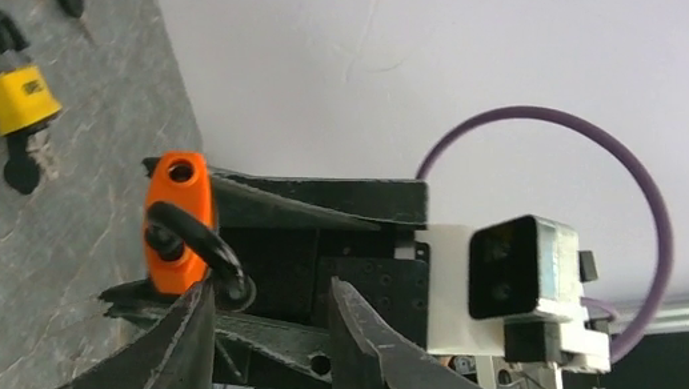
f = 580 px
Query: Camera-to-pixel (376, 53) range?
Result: 71 cm
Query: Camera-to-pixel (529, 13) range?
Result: 69 cm
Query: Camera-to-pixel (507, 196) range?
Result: 78 cm
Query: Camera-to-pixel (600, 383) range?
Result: 97 cm
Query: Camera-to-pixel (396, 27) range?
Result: 70 cm
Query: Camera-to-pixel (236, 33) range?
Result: 71 cm
